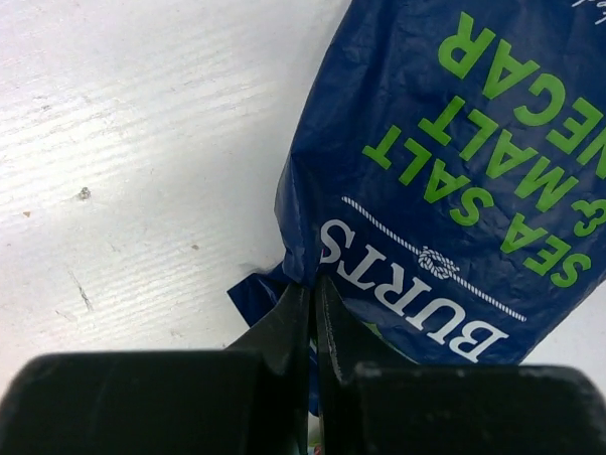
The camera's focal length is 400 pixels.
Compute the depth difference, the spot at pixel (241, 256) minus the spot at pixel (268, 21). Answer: Roughly 2.9 cm
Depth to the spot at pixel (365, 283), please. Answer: Roughly 13.8 cm
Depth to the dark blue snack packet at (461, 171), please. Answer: Roughly 12.6 cm
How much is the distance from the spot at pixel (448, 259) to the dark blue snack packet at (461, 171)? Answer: Roughly 3.0 cm
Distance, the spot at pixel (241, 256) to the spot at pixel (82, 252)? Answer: Roughly 5.8 cm
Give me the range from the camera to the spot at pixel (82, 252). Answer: Roughly 14.6 cm
